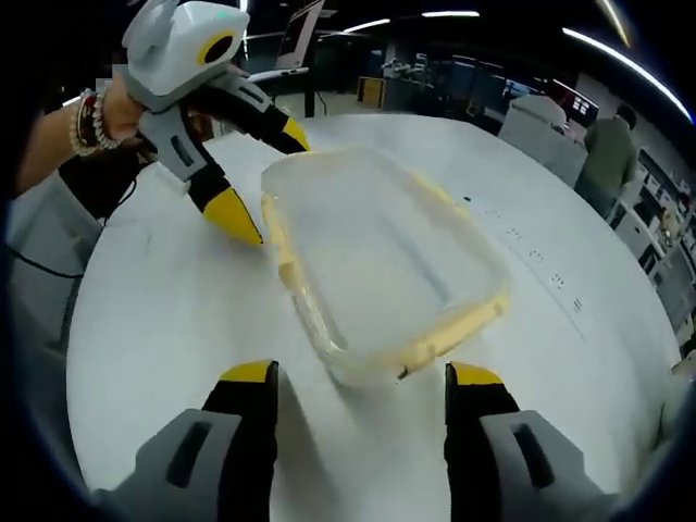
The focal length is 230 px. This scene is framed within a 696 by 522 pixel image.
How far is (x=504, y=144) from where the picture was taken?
636 millimetres

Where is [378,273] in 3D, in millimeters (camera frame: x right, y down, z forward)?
(16, 6, 162)

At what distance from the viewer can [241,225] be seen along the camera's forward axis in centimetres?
14.1

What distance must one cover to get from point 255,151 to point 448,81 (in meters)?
5.053

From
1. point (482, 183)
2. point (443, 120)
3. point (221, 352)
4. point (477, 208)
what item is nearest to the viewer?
point (221, 352)

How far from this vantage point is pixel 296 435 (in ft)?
0.347

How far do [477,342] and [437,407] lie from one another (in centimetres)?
6.1

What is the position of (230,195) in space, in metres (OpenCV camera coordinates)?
(-0.083, -0.046, 0.131)

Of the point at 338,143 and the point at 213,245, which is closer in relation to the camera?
the point at 213,245

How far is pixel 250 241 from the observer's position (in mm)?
152

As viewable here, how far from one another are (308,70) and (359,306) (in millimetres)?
633

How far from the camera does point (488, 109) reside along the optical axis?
324.2 centimetres

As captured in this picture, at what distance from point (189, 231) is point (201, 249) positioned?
0.148ft

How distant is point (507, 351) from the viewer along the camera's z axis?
5.78 inches

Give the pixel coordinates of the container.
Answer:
(386, 261)

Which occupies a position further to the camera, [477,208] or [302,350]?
[477,208]

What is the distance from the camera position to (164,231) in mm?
213

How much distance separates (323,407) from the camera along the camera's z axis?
120 millimetres
